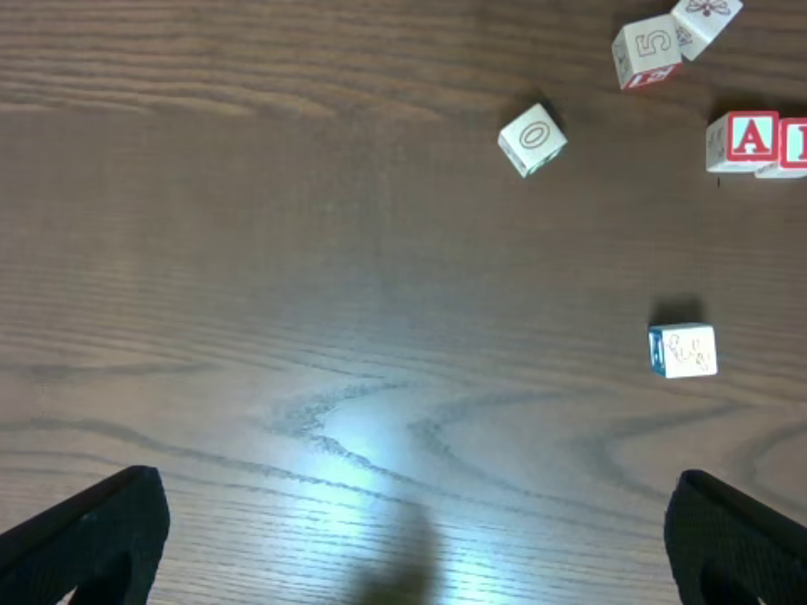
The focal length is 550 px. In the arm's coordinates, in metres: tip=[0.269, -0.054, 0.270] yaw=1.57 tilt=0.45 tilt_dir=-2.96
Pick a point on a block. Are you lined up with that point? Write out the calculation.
Block: at (532, 140)
Where the gripper would land: (445, 347)
Error right in the image ≈ 0.053 m
Error up in the image ≈ 0.132 m
Image right, in the arm's axes = (cos(yaw), sin(yaw)) = (cos(1.57), sin(1.57)) = (0.001, 1.000)
Image up, in the arm's axes = (-sin(yaw), cos(yaw)) = (-1.000, 0.001)
Move = error right × image right + error up × image up = 0.053 × (0.001, 1.000) + 0.132 × (-1.000, 0.001) = (-0.132, 0.053) m
Target = tip + move = (0.269, -0.054) + (-0.132, 0.053) = (0.137, -0.001) m
Length of the move = √((-0.132)² + 0.053²) = 0.142 m
Lined up (within 0.02 m)? 0.142 ≥ 0.02, so no
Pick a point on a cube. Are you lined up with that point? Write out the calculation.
Cube: at (745, 133)
Where the gripper would land: (445, 347)
Error right in the image ≈ 0.178 m
Error up in the image ≈ 0.134 m
Image right, in the arm's axes = (cos(yaw), sin(yaw)) = (cos(1.57), sin(1.57)) = (0.001, 1.000)
Image up, in the arm's axes = (-sin(yaw), cos(yaw)) = (-1.000, 0.001)
Move = error right × image right + error up × image up = 0.178 × (0.001, 1.000) + 0.134 × (-1.000, 0.001) = (-0.134, 0.178) m
Target = tip + move = (0.269, -0.054) + (-0.134, 0.178) = (0.135, 0.124) m
Length of the move = √((-0.134)² + 0.178²) = 0.223 m
Lined up (within 0.02 m)? 0.223 ≥ 0.02, so no
